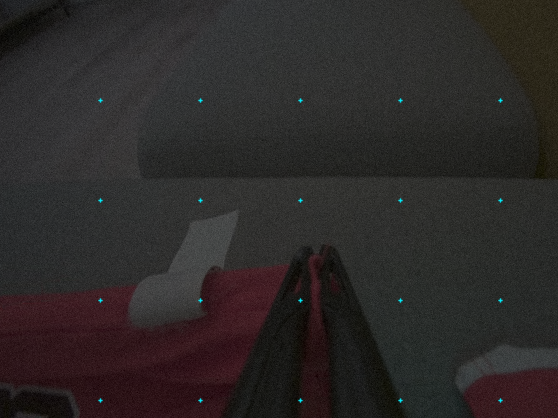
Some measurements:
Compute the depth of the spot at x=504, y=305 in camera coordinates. 5.9 in
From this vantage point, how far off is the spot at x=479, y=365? 4.6 in
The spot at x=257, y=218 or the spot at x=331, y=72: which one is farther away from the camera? The spot at x=331, y=72
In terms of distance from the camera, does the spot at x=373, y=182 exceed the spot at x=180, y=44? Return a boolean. False
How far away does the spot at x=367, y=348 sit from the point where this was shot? 2.4 in
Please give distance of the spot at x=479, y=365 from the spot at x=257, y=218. 6.6 in
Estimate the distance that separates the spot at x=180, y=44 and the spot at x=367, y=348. 73.7 in
